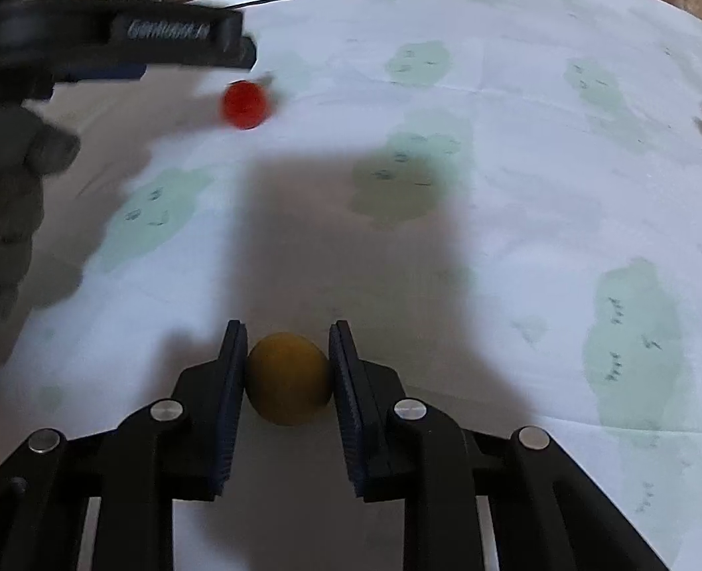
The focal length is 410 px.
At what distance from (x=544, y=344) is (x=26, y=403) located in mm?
200

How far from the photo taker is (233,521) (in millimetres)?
107

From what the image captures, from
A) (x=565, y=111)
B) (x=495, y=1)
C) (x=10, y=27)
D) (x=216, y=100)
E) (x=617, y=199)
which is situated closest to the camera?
(x=10, y=27)

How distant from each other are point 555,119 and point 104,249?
24.6 cm

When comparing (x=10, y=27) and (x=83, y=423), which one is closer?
(x=10, y=27)

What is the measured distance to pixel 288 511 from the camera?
4.27 inches

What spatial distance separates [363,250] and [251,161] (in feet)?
0.26

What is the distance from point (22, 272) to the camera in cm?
11.7

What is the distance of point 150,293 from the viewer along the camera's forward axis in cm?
15.2

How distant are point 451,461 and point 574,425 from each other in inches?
2.86

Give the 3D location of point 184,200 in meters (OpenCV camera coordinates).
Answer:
(-0.079, -0.040, 0.181)

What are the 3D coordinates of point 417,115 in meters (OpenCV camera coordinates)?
(0.038, -0.089, 0.203)

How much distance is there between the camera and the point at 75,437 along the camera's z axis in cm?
11.9

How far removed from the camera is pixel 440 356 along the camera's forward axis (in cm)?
13.3

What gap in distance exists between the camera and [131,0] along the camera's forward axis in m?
0.08

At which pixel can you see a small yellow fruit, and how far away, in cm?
(289, 380), 10.7 cm

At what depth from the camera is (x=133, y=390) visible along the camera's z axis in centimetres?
13.0

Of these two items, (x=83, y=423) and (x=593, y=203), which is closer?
(x=83, y=423)
